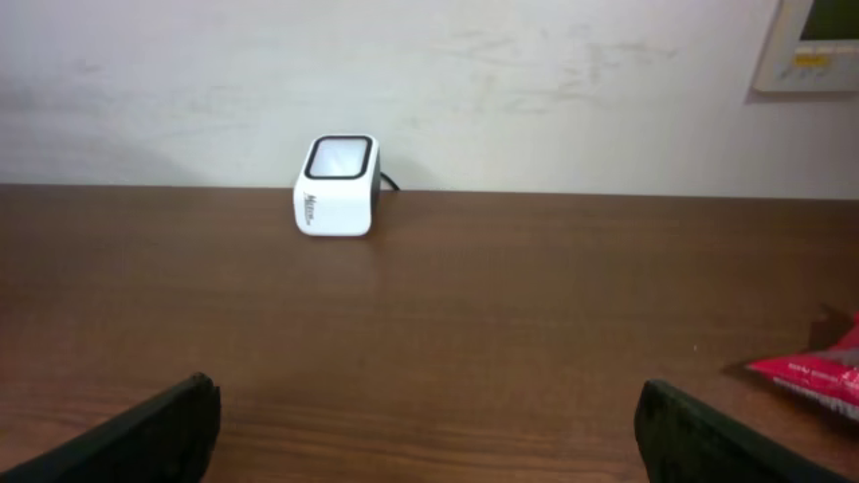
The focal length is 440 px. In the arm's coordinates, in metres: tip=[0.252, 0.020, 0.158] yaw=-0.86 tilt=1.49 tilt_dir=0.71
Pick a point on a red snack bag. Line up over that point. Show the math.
Red snack bag: at (819, 374)
Going straight down, the gripper lands: below the picture
Error right in the picture ≈ 0.245 m
Error up in the picture ≈ 0.132 m
Picture right, in the arm's axes = (cos(yaw), sin(yaw)) = (cos(-0.86), sin(-0.86)) = (0.652, -0.758)
Picture up, in the arm's axes = (-sin(yaw), cos(yaw)) = (0.758, 0.652)
Move = error right × picture right + error up × picture up = 0.245 × (0.652, -0.758) + 0.132 × (0.758, 0.652) = (0.260, -0.100) m
Goal = tip + move = (0.252, 0.020) + (0.260, -0.100) = (0.512, -0.080) m
Length of the move = √(0.260² + (-0.100)²) = 0.279 m
Lined up before moving (within 0.02 m)? 0.279 ≥ 0.02, so no
